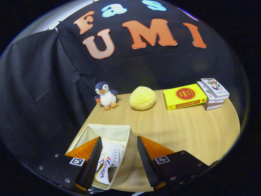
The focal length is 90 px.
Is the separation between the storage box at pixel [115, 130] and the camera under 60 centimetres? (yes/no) Yes.
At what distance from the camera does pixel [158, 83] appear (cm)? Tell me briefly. It's about 72.2 centimetres away.
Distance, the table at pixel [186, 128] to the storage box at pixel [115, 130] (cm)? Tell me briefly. roughly 33.0 centimetres
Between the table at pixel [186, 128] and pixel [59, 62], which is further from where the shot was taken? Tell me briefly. It would be pixel [59, 62].
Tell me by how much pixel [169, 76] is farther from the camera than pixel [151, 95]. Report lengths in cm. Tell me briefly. My estimate is 15.8 centimetres.
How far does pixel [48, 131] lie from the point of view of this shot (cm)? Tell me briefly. Approximately 52.4 centimetres.
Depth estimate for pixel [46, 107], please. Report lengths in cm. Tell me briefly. 55.5 centimetres, roughly.
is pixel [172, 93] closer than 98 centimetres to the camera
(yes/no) Yes.
